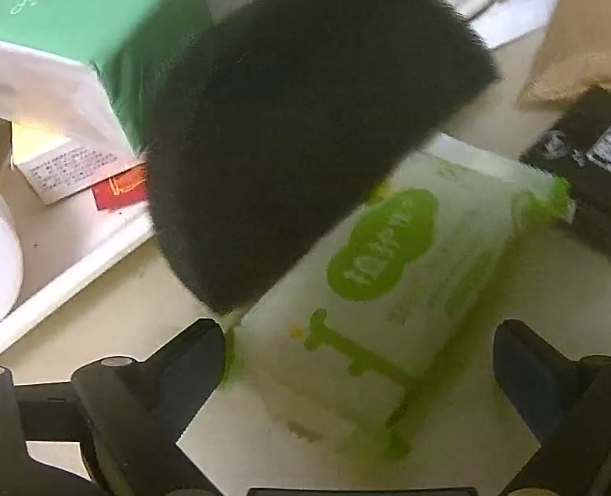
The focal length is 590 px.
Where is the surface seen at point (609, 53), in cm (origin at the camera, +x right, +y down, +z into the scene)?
(11.0, -6.9, 18.1)

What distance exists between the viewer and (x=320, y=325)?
0.483ft

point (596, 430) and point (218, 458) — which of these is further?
point (218, 458)

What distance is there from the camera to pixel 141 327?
0.610 feet

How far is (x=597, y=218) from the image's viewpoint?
157mm

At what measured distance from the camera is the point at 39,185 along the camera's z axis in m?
0.210

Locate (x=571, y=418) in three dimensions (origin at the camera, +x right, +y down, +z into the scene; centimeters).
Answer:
(4.0, 2.7, 8.0)

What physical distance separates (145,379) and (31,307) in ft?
0.301

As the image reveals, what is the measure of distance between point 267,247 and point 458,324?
5.4 centimetres

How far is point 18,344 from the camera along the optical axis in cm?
18.8

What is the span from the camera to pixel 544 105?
218mm

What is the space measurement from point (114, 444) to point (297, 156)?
0.322 ft

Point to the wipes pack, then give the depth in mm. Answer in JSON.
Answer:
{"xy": [405, 295], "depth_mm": 145}

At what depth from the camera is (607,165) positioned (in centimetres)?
15.8

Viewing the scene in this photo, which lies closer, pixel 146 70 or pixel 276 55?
pixel 276 55

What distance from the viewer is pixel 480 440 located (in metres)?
0.146

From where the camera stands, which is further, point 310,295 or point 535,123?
point 535,123

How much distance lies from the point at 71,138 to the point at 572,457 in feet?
0.611
